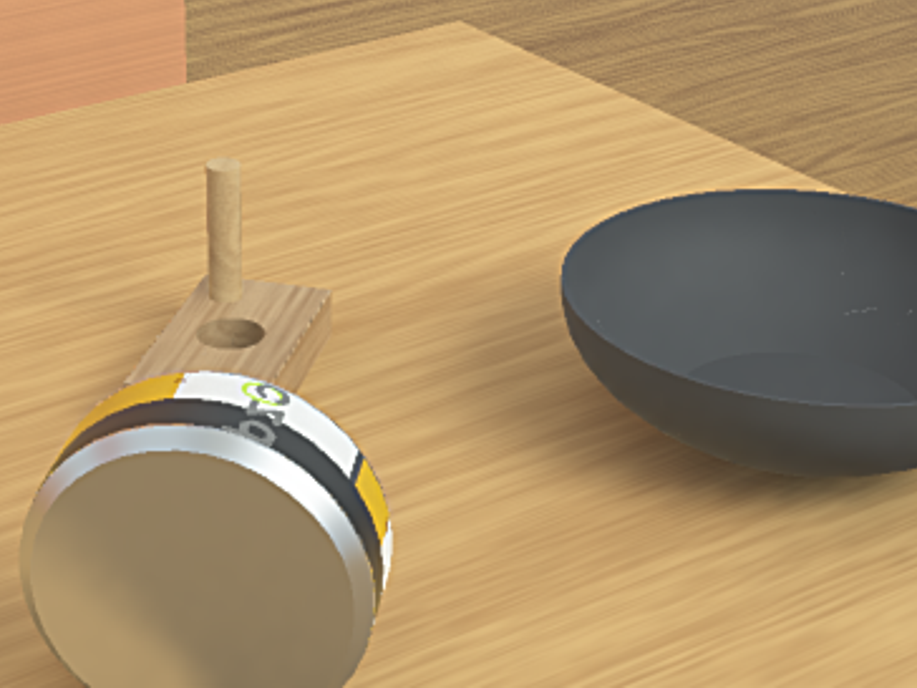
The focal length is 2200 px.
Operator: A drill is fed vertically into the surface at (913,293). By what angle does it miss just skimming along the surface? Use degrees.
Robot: 42
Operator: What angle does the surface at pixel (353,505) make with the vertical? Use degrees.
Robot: 30
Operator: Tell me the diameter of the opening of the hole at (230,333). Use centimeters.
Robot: 2.2
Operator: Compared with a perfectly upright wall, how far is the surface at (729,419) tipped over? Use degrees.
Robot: 15
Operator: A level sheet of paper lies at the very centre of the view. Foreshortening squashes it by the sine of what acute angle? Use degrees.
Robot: 27
